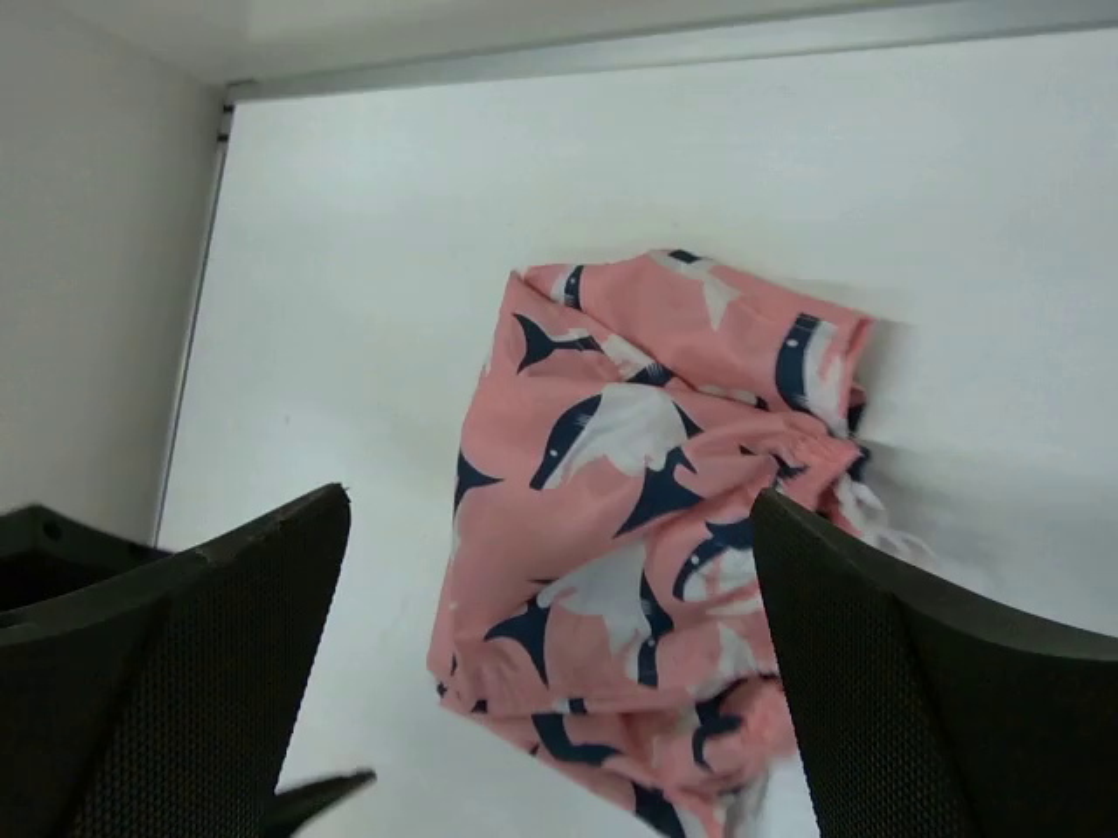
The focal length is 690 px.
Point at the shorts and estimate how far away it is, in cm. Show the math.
Pixel: (647, 526)
Endpoints: (578, 781), (758, 278)
Size in the image = sqrt((758 - 578)^2 + (781 - 278)^2) = 534 px
True size ≈ 29.7 cm
Depth = focal length * true size / size in the image = 690 * 29.7 / 534 = 38.4 cm
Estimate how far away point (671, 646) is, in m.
0.36
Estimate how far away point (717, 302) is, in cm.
36.4
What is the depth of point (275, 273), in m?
0.59
